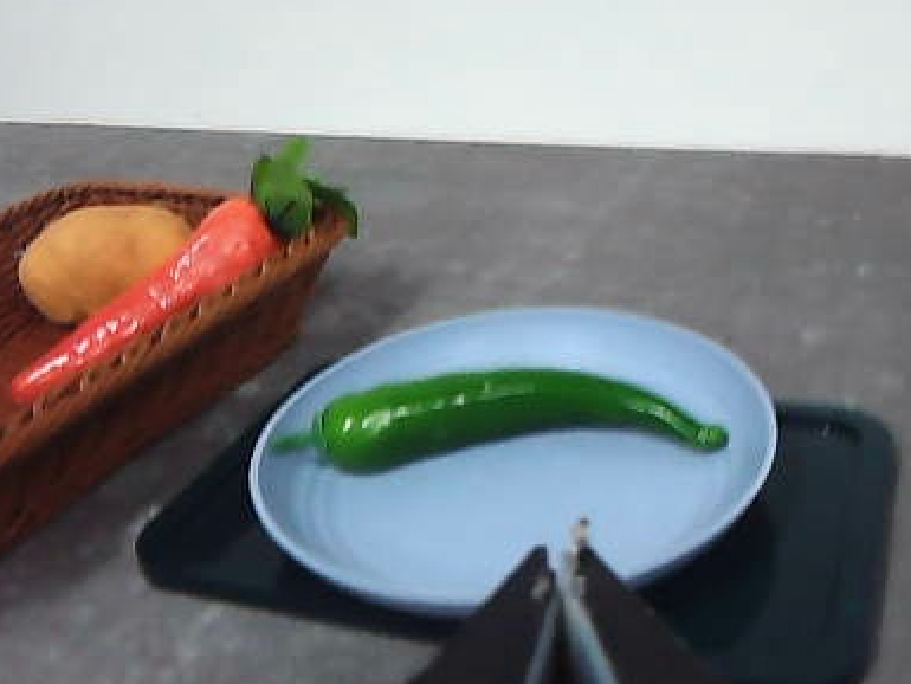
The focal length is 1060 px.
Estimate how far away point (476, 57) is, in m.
0.805
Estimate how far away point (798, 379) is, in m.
0.486
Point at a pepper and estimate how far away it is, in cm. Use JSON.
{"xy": [391, 424], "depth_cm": 42.1}
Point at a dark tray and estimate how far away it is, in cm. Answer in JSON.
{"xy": [774, 607], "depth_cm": 35.4}
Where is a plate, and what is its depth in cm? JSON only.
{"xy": [424, 536], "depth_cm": 39.5}
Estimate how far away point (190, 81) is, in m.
0.901
